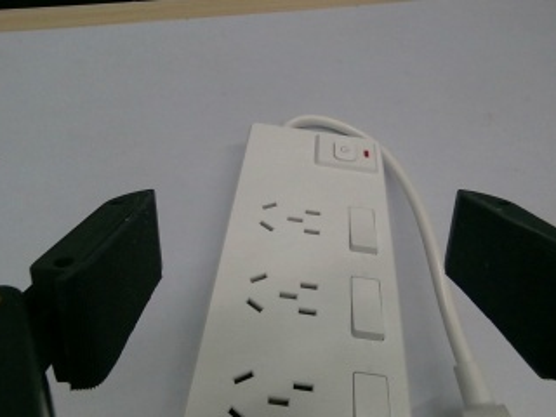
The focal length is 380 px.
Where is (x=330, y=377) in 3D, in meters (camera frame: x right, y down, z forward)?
(0.021, 0.067, 0.148)

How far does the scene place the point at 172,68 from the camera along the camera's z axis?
12.83 inches

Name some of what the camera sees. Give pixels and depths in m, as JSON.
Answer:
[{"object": "white rectangular plastic power strip", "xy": [311, 287], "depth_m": 0.175}]

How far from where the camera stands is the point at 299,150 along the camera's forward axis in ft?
0.771

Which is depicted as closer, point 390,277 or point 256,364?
point 256,364

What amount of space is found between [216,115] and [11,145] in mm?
139

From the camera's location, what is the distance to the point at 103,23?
16.18 inches

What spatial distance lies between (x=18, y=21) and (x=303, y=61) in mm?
307

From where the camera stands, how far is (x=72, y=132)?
262 mm

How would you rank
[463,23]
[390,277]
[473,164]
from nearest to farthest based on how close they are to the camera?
[390,277]
[473,164]
[463,23]

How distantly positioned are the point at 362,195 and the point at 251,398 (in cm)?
12.3

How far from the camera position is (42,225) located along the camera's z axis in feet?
0.694

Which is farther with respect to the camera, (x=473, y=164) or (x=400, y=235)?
(x=473, y=164)

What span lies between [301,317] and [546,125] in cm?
30.1

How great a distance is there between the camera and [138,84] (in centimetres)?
30.6

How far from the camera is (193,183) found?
24.3cm

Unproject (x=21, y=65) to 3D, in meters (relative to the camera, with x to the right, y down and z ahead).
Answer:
(-0.209, -0.117, 0.307)

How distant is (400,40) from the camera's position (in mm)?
401
